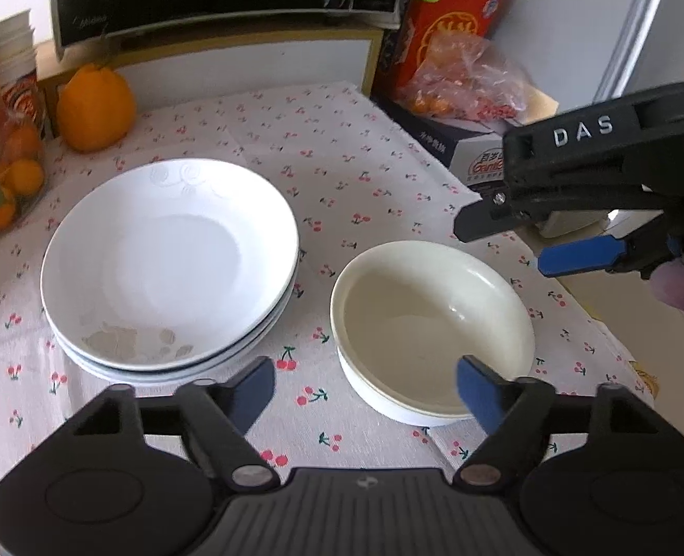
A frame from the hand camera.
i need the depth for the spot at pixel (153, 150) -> That's 362mm.
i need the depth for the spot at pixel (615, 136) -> That's 83mm.
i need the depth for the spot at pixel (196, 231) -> That's 262mm.
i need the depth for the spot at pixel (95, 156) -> That's 344mm.
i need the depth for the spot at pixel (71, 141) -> That's 327mm.
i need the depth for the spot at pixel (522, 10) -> That's 620mm.
